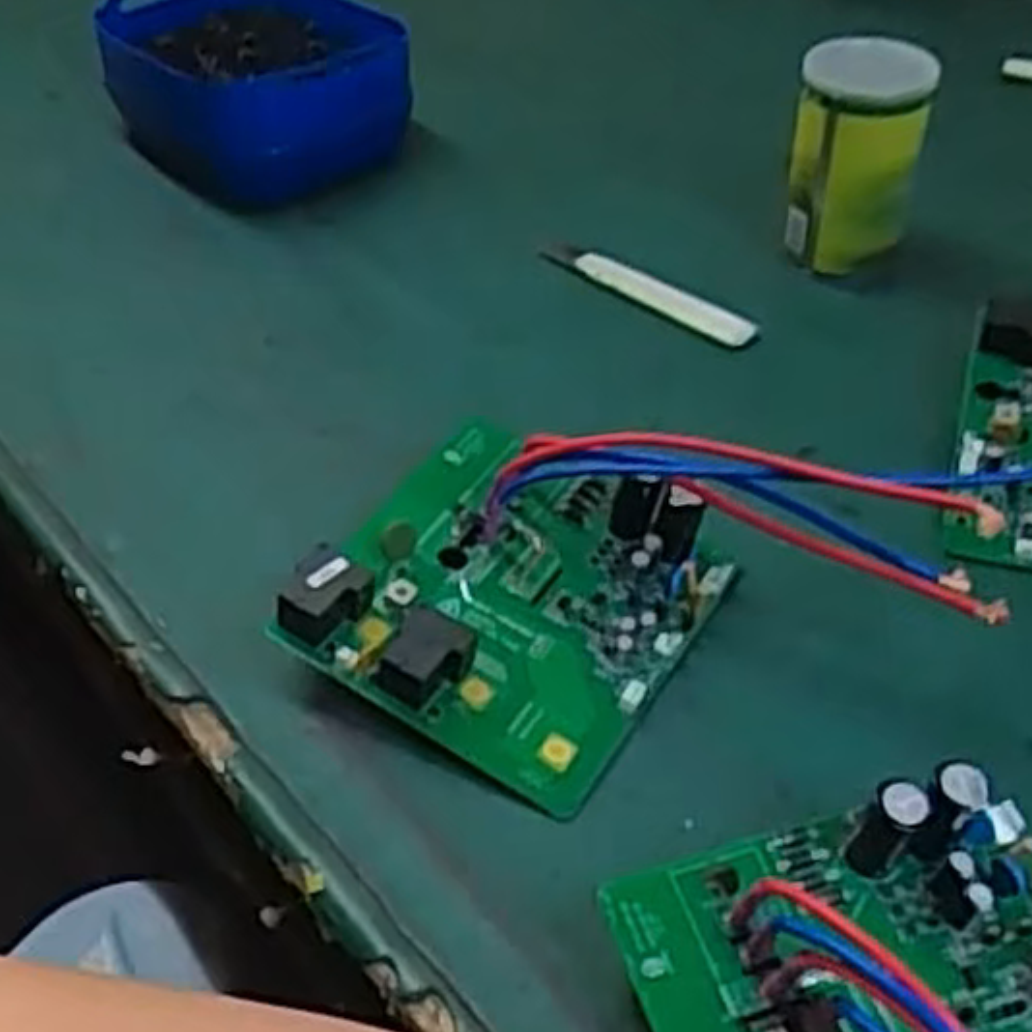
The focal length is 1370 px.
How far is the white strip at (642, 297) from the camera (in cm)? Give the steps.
Opposite edges: (550, 249), (750, 346)
Physical span ≈ 12.1 cm
Apparent span = √((750 - 550)² + (346 - 249)²) = 222 px
Distance = focal length × physical span / apparent span = 1370 × 12.1 / 222 = 74.7 cm
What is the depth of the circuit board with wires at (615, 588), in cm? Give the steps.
Opposite edges: (272, 630), (1004, 607)
Physical span ≈ 28.2 cm
Apparent span = √((1004 - 272)² + (630 - 607)²) = 732 px
Distance = focal length × physical span / apparent span = 1370 × 28.2 / 732 = 52.8 cm
